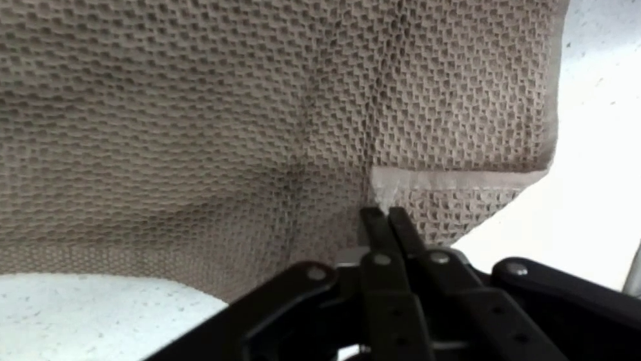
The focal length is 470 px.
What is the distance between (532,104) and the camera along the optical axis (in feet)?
0.758

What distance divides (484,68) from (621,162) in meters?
0.140

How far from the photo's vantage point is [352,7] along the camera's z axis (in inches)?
7.52

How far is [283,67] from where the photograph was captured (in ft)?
0.645

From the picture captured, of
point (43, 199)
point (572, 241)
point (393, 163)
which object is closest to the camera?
point (43, 199)

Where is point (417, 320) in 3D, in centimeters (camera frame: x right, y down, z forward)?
(1.9, 2.8, 9.3)

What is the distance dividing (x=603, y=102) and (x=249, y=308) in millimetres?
246

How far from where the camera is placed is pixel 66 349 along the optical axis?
256 mm

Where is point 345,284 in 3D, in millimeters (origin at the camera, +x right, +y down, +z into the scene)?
(6, 27, 122)

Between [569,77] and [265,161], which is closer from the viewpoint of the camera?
[265,161]

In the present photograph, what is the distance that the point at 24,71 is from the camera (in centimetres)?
16.7

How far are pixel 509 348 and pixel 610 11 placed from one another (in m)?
0.213

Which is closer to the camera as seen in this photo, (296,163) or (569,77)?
(296,163)

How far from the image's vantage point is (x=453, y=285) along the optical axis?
113 millimetres

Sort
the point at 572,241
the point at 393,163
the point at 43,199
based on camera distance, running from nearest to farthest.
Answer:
the point at 43,199 → the point at 393,163 → the point at 572,241

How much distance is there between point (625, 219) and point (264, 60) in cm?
28.5

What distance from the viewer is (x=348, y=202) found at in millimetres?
231

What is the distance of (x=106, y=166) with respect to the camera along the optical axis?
200 millimetres

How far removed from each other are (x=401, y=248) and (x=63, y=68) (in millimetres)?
139

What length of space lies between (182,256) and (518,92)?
0.185 meters

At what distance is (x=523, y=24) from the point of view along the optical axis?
219 millimetres

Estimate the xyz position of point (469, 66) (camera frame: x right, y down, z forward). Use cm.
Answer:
(6.8, -5.2, 22.1)
